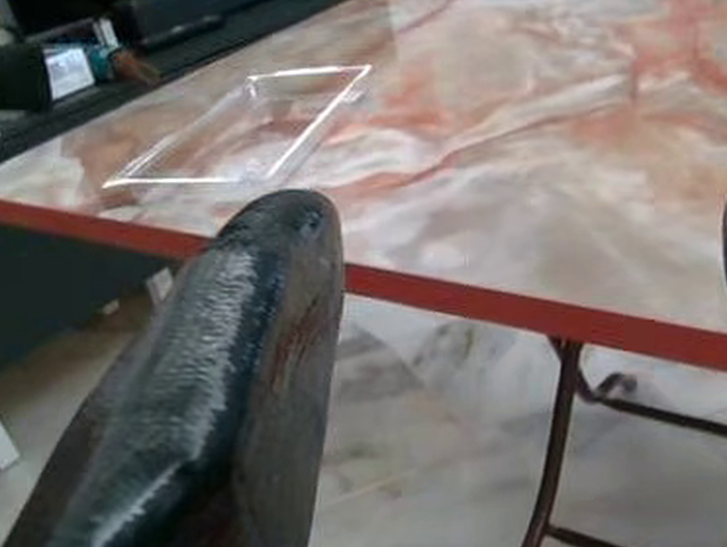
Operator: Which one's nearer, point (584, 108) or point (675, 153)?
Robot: Point (675, 153)
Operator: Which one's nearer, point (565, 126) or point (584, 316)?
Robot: Point (584, 316)
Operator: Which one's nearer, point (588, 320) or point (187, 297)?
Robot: Point (187, 297)
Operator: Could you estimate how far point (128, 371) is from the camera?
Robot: 6.4 cm
